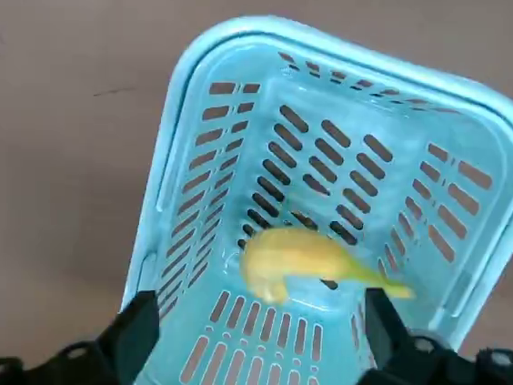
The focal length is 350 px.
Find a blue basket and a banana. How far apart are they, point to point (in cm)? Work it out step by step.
Blue basket: pixel (219, 48), depth: about 18.1 cm
Banana: pixel (306, 258), depth: about 28.3 cm
Gap across the image: about 14.3 cm
Depth gap = 28.3 - 18.1 = 10.2 cm
Straight-line distance = sqrt(gap across the image^2 + depth gap^2) = sqrt(14.3^2 + 10.2^2) = 17.6 cm
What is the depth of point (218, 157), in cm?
28.3
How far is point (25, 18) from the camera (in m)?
0.343
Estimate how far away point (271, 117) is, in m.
0.332
